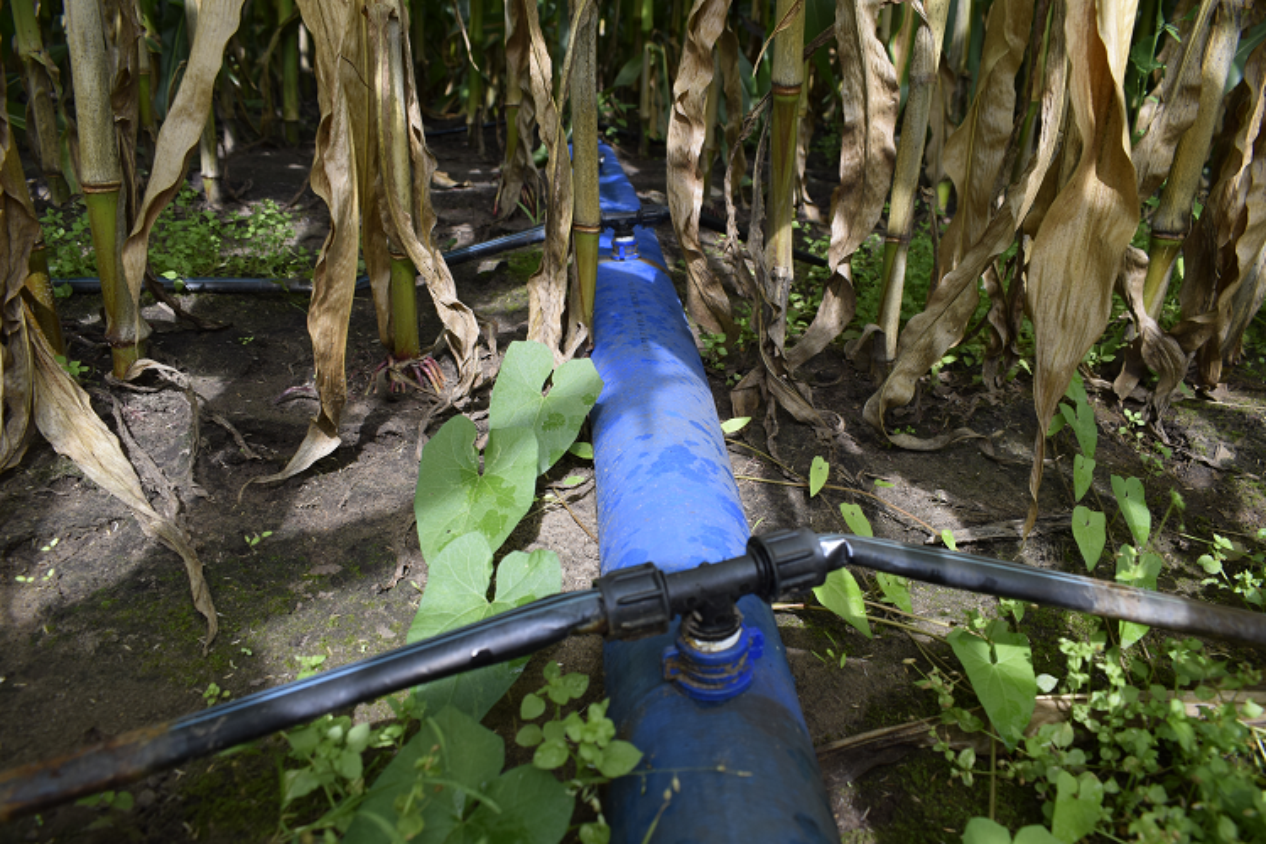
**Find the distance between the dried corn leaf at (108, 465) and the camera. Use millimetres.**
Approximately 656 millimetres.

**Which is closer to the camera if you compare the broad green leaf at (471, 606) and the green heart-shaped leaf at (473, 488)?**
The closer one is the broad green leaf.

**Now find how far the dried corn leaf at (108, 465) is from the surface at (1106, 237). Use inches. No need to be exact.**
Just about 27 inches.

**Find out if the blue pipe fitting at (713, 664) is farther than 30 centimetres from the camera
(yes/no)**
Yes.

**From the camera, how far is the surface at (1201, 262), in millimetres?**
847 millimetres or so.

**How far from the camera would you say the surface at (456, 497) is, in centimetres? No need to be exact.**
Roughly 64 centimetres.

